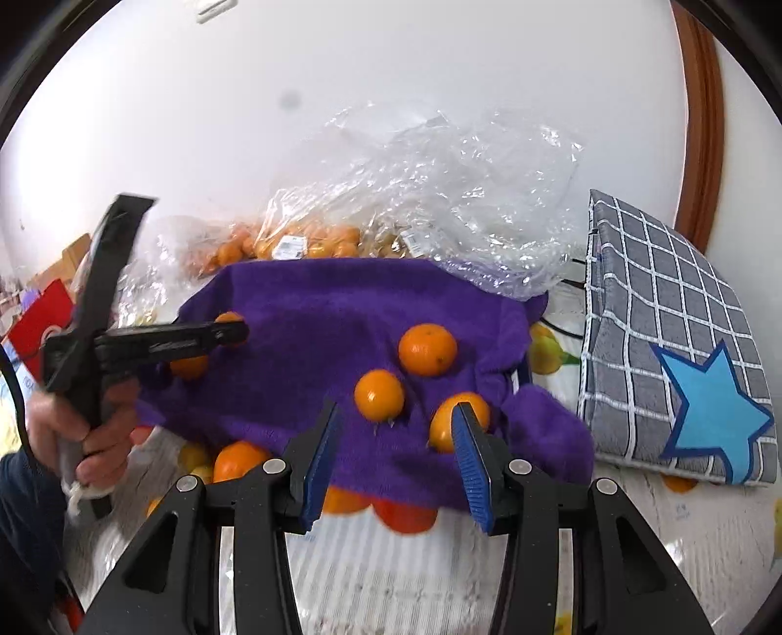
Does `assert z(the round orange at [237, 457]) >= z(the small orange at [427, 347])` pass, with z the distance along the camera's optical axis?
[1] yes
[2] no
2
A card covers exactly one half of the image, left or right. Which half must it be if the round orange at [237, 457] is hidden?
[1] right
[2] left
2
Is it false that the round orange at [237, 457] is closer to the camera than the small orange at [427, 347]?
[1] yes
[2] no
2
Which direction, right or left, in the image should the round orange at [237, 457] be carried to place it onto the small orange at [427, 347]?
[1] right
[2] left
1
If the image is read out row by row starting from the top, is the round orange at [237, 457] reached before the small orange at [427, 347]?
[1] yes
[2] no
2
